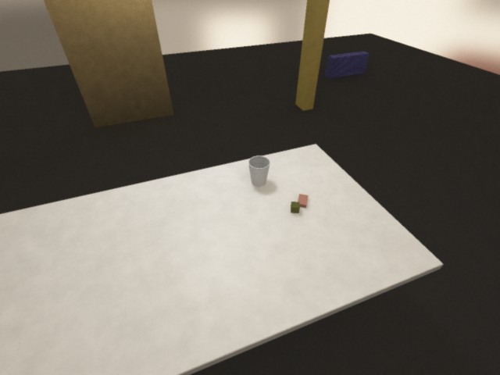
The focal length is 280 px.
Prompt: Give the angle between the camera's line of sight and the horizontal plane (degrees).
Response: 41

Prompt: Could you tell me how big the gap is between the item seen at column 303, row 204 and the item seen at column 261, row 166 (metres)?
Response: 0.149

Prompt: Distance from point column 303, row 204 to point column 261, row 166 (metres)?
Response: 0.245

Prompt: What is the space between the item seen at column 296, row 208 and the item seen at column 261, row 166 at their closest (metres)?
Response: 0.156

